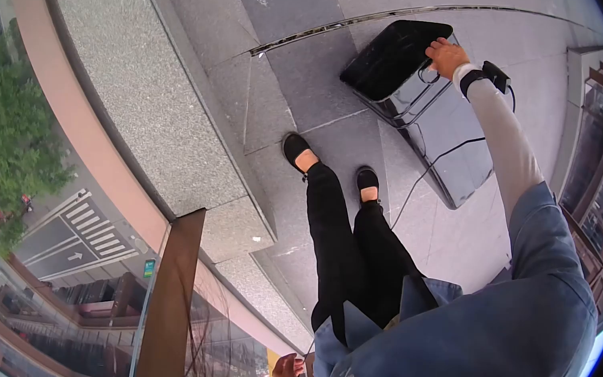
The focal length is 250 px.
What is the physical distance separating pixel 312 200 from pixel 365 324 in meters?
0.410

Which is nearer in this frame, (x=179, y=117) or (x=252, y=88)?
(x=179, y=117)

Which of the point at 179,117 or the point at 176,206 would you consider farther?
the point at 176,206

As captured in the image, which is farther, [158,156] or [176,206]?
[176,206]

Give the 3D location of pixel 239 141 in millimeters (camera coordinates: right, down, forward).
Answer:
(-202, -153, 777)

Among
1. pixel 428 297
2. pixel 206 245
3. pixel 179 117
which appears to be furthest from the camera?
pixel 206 245

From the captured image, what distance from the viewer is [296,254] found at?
1.133 m

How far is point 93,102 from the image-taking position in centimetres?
43.5

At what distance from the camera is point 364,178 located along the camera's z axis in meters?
0.938

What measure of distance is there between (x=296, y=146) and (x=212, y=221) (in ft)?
1.182

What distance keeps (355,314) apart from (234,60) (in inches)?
29.60

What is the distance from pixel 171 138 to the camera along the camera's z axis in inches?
21.86

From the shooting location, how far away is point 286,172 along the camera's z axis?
0.882 metres

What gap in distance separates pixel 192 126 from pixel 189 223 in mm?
281

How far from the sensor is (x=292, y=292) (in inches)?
50.32

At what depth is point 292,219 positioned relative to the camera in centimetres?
101.1

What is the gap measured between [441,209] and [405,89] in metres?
0.936

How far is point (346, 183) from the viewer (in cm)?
94.5

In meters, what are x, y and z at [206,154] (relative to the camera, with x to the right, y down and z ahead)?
(-0.247, -0.091, 0.607)

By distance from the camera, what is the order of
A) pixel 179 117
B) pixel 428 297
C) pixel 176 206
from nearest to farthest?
1. pixel 428 297
2. pixel 179 117
3. pixel 176 206

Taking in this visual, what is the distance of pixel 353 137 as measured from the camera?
85.6 centimetres

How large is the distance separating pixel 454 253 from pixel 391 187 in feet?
3.574

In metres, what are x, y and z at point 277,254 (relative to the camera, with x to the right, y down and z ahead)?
(-0.106, 0.304, 1.102)
